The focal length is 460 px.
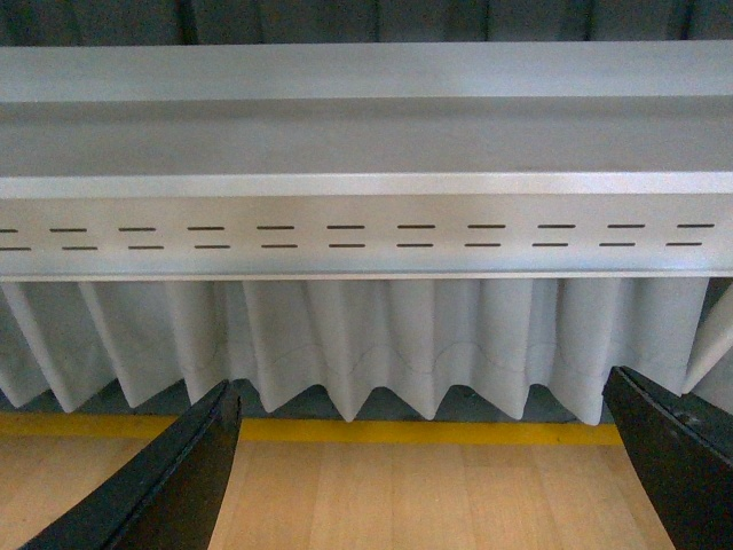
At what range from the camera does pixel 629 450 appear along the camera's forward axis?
0.303 ft

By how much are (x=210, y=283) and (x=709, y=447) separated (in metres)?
0.71

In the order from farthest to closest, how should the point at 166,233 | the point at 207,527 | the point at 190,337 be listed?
the point at 190,337
the point at 166,233
the point at 207,527

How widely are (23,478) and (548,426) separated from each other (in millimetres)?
876

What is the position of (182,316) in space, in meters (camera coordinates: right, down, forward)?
(-0.292, 0.058, 0.722)

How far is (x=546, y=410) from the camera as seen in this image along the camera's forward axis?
79.5 centimetres

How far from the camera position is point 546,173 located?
0.41 metres

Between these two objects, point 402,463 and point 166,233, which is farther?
point 402,463

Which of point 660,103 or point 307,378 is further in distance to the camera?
point 307,378

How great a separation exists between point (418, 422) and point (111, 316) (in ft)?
1.77

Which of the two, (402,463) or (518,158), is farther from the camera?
(402,463)

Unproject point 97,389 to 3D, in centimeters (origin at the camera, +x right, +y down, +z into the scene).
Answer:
(-47.9, 19.3, 80.6)

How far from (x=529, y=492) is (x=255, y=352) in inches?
18.75

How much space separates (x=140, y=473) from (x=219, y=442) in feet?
0.06

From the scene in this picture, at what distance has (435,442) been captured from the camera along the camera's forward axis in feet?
2.55

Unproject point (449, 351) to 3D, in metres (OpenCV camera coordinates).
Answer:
(0.130, 0.111, 0.717)

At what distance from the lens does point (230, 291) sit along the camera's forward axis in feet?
2.36

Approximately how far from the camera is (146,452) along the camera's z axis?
0.244ft

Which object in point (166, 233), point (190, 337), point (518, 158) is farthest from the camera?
point (190, 337)

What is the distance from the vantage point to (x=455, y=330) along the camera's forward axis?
2.407ft

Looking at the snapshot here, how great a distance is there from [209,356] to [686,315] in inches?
28.61

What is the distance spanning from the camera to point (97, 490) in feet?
0.22

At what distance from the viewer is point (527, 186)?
419mm
